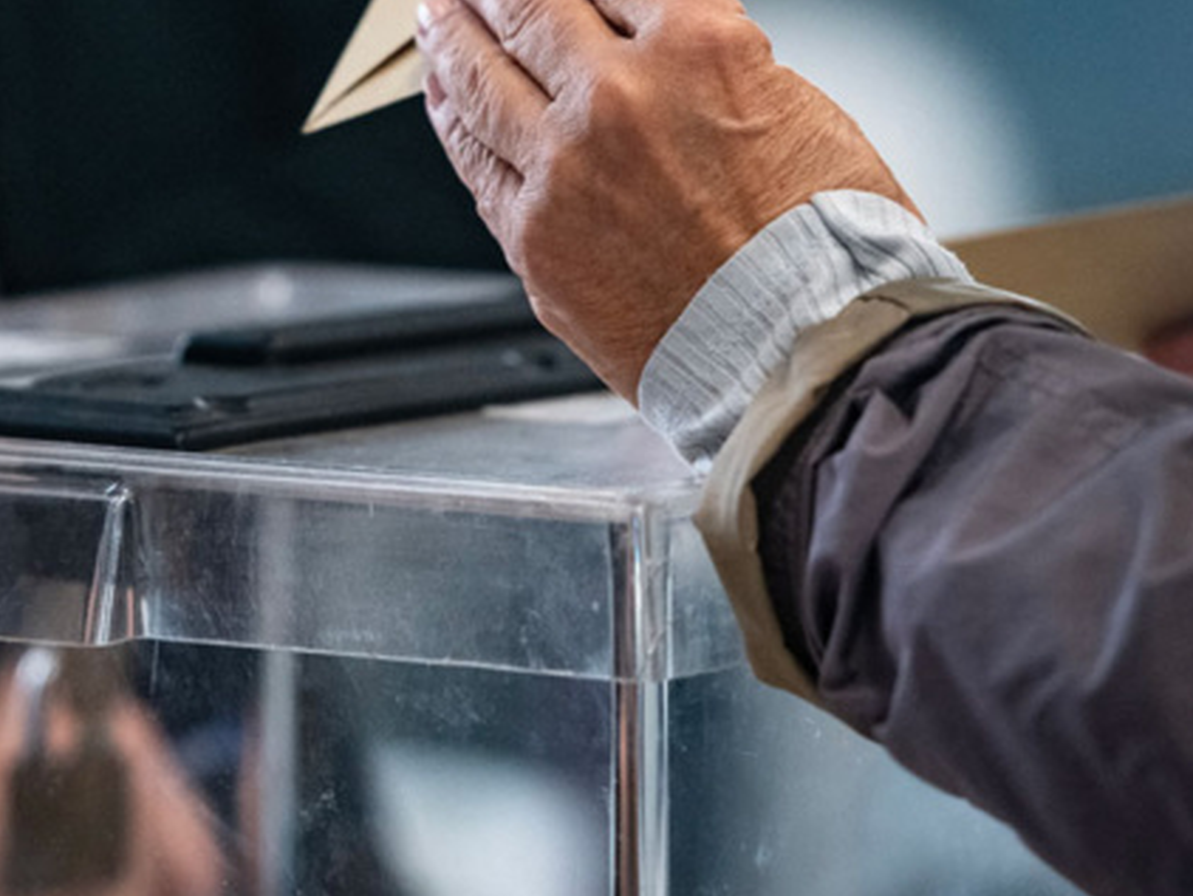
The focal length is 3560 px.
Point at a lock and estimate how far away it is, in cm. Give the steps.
Position in the image: (66, 781)
Edge pixels: (63, 888), (69, 659)
Apparent size = √((69 - 63)² + (888 - 659)²) = 229 px
True size ≈ 5.5 cm
Depth = focal length × true size / apparent size = 3560 × 5.5 / 229 = 85.5 cm
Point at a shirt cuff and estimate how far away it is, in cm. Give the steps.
Position in the image: (778, 309)
Edge pixels: (643, 416), (903, 207)
Apparent size = √((903 - 643)² + (416 - 207)²) = 334 px
True size ≈ 7.1 cm
Depth = focal length × true size / apparent size = 3560 × 7.1 / 334 = 75.7 cm
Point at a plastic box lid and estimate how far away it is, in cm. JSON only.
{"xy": [15, 515], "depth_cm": 84.3}
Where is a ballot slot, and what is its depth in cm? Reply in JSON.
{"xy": [284, 382], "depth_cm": 91.4}
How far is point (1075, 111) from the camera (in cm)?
99.2
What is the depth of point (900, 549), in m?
0.707
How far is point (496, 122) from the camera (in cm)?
78.8
